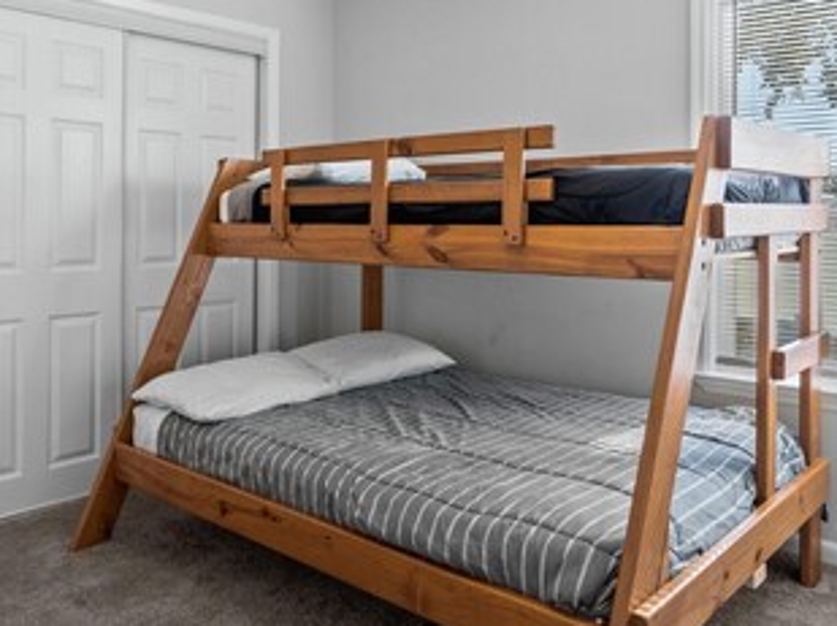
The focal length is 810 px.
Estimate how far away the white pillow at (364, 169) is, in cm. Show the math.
Edge pixels: (313, 173), (424, 169)
Physical span ≈ 36.1 cm
Apparent span = √((424 − 313)² + (173 − 169)²) = 111 px
Distance from the camera = focal length × physical span / apparent span = 810 × 36.1 / 111 = 263.4 cm
